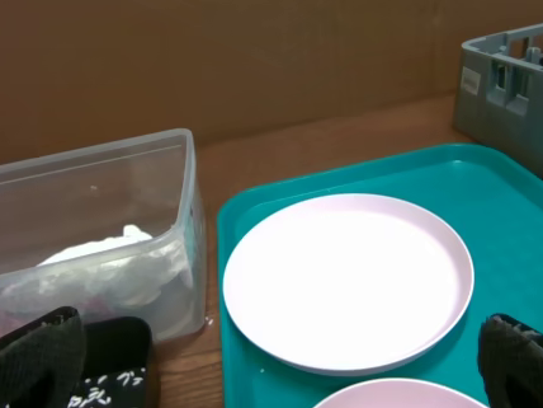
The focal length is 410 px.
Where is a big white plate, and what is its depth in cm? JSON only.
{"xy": [349, 273], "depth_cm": 33.1}
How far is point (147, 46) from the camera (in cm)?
54.3
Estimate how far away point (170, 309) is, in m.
0.28
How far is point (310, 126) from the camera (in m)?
0.61
